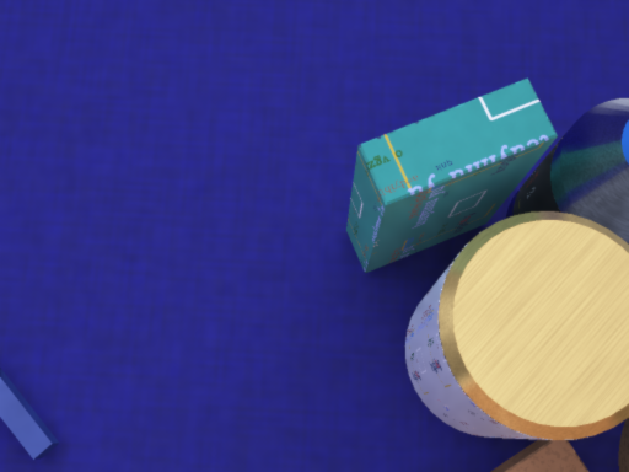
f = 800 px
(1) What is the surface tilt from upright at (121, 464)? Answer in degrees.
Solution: 90°
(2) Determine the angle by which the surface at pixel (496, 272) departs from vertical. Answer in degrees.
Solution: 90°
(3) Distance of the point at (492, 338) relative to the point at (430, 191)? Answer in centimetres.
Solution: 5 centimetres
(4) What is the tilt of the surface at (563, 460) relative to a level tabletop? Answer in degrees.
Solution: 0°
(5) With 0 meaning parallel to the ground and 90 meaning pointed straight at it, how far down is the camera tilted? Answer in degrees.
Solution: 76°
